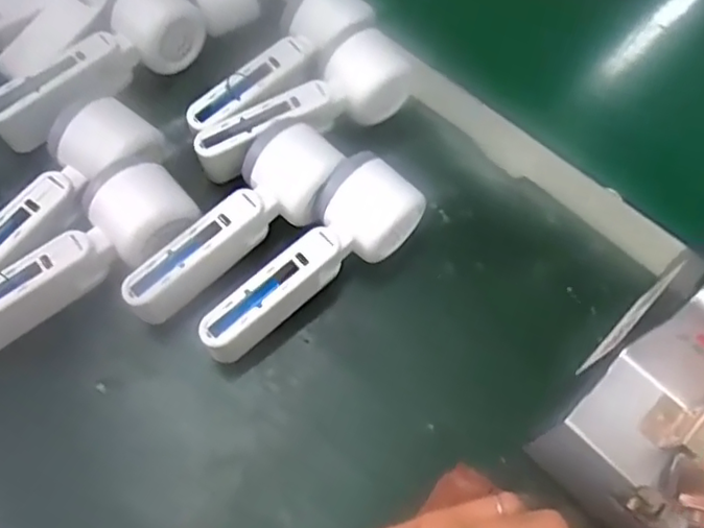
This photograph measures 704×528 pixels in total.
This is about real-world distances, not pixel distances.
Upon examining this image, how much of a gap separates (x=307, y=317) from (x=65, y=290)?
0.149 m

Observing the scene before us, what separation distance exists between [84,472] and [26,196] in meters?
0.169

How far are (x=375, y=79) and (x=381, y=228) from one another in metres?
0.126

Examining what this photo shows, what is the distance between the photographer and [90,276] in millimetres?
389

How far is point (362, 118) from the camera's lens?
46.4 centimetres

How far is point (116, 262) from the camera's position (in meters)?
0.397

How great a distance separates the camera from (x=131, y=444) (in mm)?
378

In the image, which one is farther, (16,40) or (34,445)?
(16,40)

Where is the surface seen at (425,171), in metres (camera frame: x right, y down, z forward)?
(0.054, -0.068, 0.466)

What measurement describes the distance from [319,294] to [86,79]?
0.221 metres

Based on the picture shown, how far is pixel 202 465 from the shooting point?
36.9 centimetres

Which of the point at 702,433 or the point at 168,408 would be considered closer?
the point at 702,433

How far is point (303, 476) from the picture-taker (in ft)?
1.177

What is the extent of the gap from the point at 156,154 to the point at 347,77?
143 millimetres

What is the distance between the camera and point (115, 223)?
1.255ft

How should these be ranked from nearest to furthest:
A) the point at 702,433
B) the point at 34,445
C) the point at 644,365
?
1. the point at 702,433
2. the point at 644,365
3. the point at 34,445

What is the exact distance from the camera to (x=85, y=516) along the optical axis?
362 millimetres

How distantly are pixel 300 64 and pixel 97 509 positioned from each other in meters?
0.321

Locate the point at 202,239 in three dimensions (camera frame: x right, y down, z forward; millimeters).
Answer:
(-92, -15, 385)

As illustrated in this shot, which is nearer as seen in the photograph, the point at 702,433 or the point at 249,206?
the point at 702,433

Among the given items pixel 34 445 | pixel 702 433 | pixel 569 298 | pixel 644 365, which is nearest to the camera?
pixel 702 433

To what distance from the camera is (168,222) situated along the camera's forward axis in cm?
38.9

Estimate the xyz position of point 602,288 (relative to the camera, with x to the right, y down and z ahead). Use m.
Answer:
(0.171, 0.017, 0.431)
